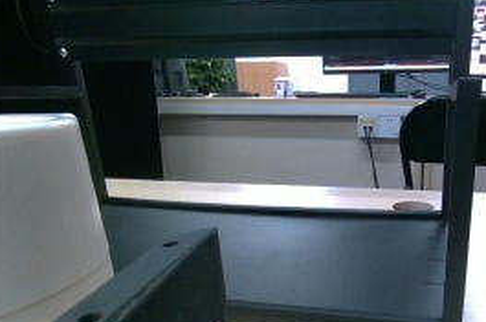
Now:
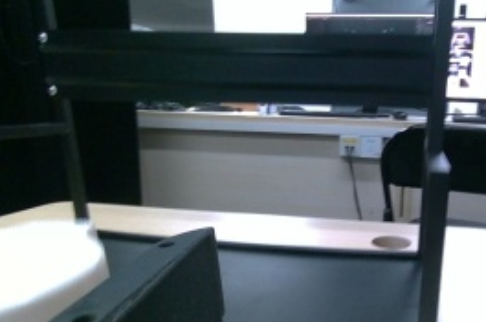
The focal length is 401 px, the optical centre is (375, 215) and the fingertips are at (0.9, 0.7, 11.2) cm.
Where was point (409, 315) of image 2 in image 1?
[435, 268]
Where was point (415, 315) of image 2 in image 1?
[441, 269]
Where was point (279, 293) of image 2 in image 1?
[297, 250]
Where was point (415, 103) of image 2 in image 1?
[438, 48]
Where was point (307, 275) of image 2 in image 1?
[325, 233]
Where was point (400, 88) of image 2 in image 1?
[422, 33]
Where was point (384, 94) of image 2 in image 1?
[405, 39]
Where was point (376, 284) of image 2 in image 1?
[399, 241]
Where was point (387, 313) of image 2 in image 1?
[411, 267]
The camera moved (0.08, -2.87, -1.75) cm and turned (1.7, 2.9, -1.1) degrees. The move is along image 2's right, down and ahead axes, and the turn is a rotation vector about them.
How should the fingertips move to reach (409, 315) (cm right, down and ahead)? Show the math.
In image 1: (435, 268)
Lens distortion: small
Without the rotation = (435, 268) rotated by (-1.7, -2.9, 1.1) degrees = (413, 281)
Disparity in y = 281 − 315 = -34 px
Pixels from centre = 281 − 215 = 66 px
Depth = (focal length × move down − pixels from centre × move ahead) ÷ disparity = (401 × (-2.87) − 66 × (-1.75)) ÷ (-34) = (-1150.87 − (-115.5)) ÷ (-34) = -1035.37 ÷ (-34) = 30.5 cm
Right of the camera = (x − centre x) × depth ÷ focal length = (409 − 375) × 30.5 ÷ 401 = 2.6 cm
Down from the camera = (y − centre y) × depth ÷ focal length = (315 − 215) × 30.5 ÷ 401 = 7.6 cm
Offset = (right, down, depth) − fingertips = (2.6, 7.6, 30.5) − (0.9, 0.7, 11.2) = (1.7, 6.9, 19.3) cm
Between the fingers? no
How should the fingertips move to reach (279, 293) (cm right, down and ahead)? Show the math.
In image 1: (297, 250)
Lens distortion: small
Without the rotation = (297, 250) rotated by (-1.7, -2.9, 1.1) degrees = (275, 261)
Disparity in y = 261 − 293 = -32 px
Pixels from centre = 261 − 215 = 46 px
Depth = (focal length × move down − pixels from centre × move ahead) ÷ disparity = (401 × (-2.87) − 46 × (-1.75)) ÷ (-32) = (-1150.87 − (-80.5)) ÷ (-32) = -1070.37 ÷ (-32) = 33.4 cm
Right of the camera = (x − centre x) × depth ÷ focal length = (279 − 375) × 33.4 ÷ 401 = -8.0 cm
Down from the camera = (y − centre y) × depth ÷ focal length = (293 − 215) × 33.4 ÷ 401 = 6.5 cm
Offset = (right, down, depth) − fingertips = (-8.0, 6.5, 33.4) − (0.9, 0.7, 11.2) = (-8.9, 5.8, 22.2) cm
Between the fingers? no
